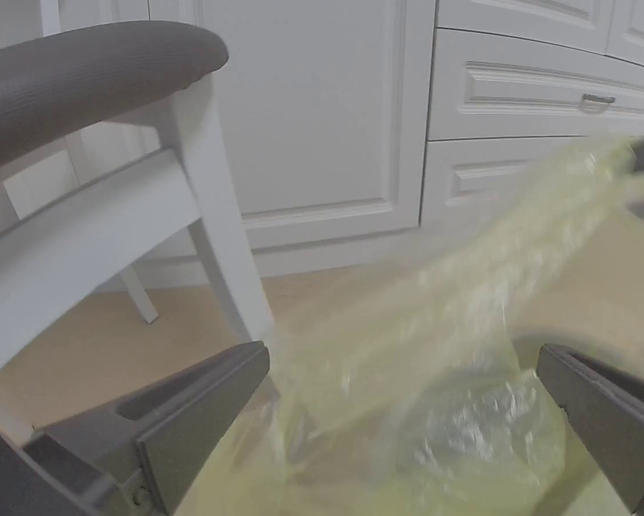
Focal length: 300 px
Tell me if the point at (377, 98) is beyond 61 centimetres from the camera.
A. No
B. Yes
A.
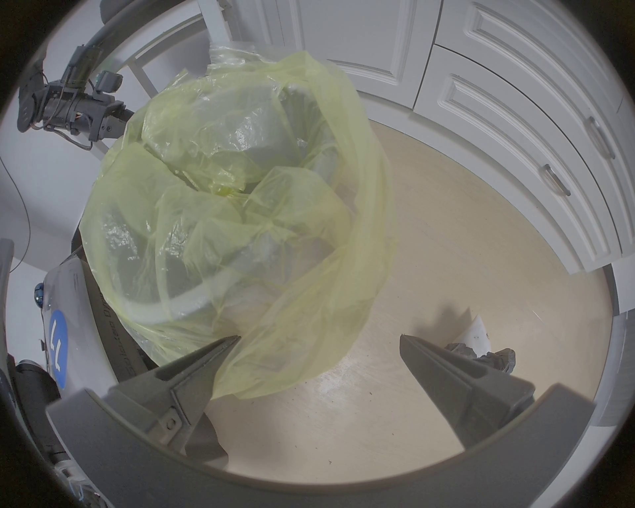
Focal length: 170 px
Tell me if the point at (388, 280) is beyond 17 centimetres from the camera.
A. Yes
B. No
A.
